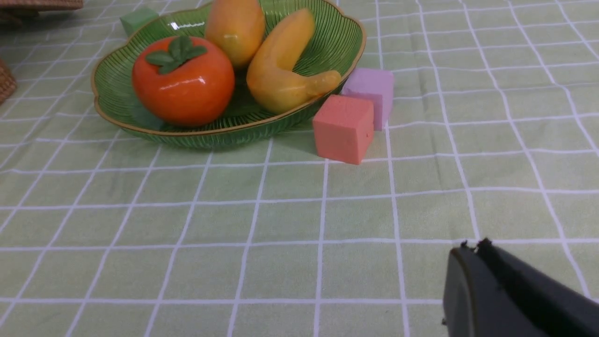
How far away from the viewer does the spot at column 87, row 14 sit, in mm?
around 622 mm
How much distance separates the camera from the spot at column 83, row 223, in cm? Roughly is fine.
around 31 cm
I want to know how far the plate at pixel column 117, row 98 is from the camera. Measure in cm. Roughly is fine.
around 39 cm
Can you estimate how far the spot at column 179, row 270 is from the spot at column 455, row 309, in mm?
around 213 mm
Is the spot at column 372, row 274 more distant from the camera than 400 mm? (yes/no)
no
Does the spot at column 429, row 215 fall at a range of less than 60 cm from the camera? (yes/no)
yes
